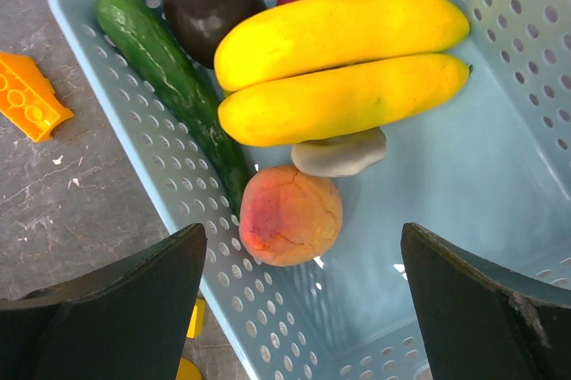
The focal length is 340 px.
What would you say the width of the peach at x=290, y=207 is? 5.8 cm
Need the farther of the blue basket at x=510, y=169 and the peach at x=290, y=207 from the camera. the blue basket
